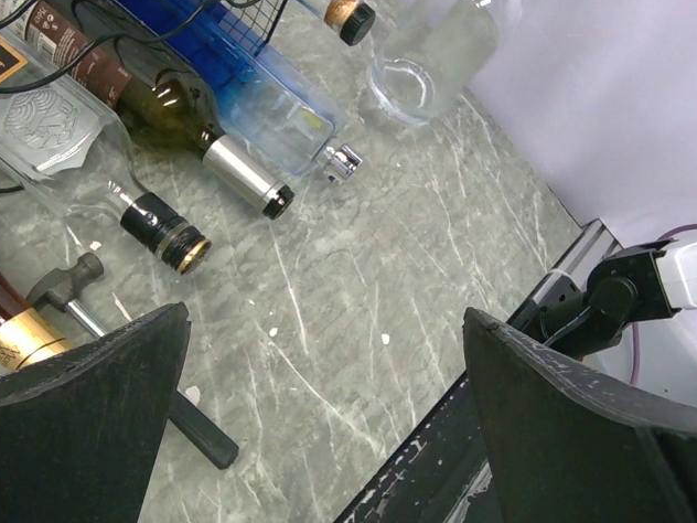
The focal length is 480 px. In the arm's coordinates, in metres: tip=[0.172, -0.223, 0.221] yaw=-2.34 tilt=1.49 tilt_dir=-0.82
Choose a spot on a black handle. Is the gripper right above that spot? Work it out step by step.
Black handle: at (200, 429)
Spot straight below the gripper: (169, 445)
Offset right in the image ≈ 0.015 m
Offset up in the image ≈ 0.010 m
Image right, in the arm's axes = (cos(yaw), sin(yaw)) = (cos(-2.34), sin(-2.34)) = (-0.696, -0.718)
Image up, in the arm's axes = (-sin(yaw), cos(yaw)) = (0.718, -0.696)
Move = offset right × image right + offset up × image up = 0.015 × (-0.696, -0.718) + 0.010 × (0.718, -0.696) = (-0.003, -0.018) m
Target = tip + move = (0.172, -0.223) + (-0.003, -0.018) = (0.169, -0.241) m
Length of the move = √((-0.003)² + (-0.018)²) = 0.018 m
Lined up (within 0.02 m)? 0.018 < 0.02, so yes
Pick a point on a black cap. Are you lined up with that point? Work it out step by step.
Black cap: at (275, 209)
Spot straight below the gripper: (169, 445)
Offset right in the image ≈ 0.029 m
Offset up in the image ≈ 0.159 m
Image right, in the arm's axes = (cos(yaw), sin(yaw)) = (cos(-2.34), sin(-2.34)) = (-0.696, -0.718)
Image up, in the arm's axes = (-sin(yaw), cos(yaw)) = (0.718, -0.696)
Move = offset right × image right + offset up × image up = 0.029 × (-0.696, -0.718) + 0.159 × (0.718, -0.696) = (0.094, -0.131) m
Target = tip + move = (0.172, -0.223) + (0.094, -0.131) = (0.266, -0.354) m
Length of the move = √(0.094² + (-0.131)²) = 0.161 m
Lined up (within 0.02 m)? 0.161 ≥ 0.02, so no
